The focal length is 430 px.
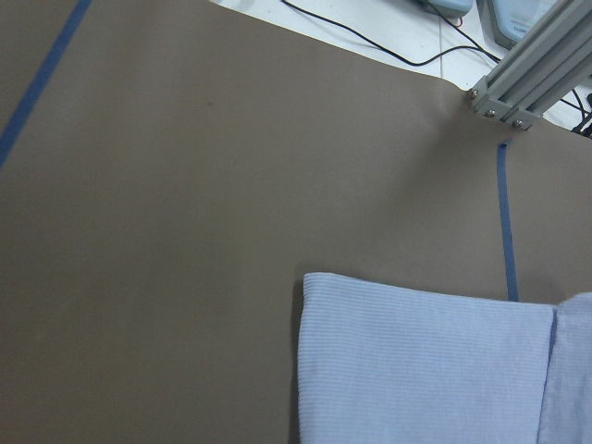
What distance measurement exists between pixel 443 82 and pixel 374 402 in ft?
1.049

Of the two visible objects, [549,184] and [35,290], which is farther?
[549,184]

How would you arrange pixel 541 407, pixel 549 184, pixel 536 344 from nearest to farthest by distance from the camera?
pixel 541 407
pixel 536 344
pixel 549 184

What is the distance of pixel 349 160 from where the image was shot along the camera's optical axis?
0.360 metres

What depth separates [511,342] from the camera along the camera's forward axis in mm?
327

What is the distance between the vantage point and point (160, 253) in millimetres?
282

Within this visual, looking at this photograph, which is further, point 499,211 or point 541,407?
point 499,211

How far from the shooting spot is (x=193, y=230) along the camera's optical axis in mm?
295

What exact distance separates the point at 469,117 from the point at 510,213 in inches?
4.17

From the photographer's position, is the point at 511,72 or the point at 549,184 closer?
the point at 511,72

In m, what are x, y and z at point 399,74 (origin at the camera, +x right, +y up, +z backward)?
(0.101, 0.148, -0.424)

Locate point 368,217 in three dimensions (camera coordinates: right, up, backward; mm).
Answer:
(57, 5, -342)

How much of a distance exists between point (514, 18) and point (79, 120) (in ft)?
2.270

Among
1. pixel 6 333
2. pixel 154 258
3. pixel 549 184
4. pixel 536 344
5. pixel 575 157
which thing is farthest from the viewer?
pixel 575 157

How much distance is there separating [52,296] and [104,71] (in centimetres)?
17.6

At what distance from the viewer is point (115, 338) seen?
0.254 m

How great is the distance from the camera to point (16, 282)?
25.1cm

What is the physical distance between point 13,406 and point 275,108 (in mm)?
270

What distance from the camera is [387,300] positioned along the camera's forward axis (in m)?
0.312

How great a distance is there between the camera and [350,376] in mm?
280

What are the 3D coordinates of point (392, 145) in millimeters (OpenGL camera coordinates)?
(85, 70, -381)

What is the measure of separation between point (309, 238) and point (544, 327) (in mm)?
202

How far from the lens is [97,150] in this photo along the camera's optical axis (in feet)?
0.982
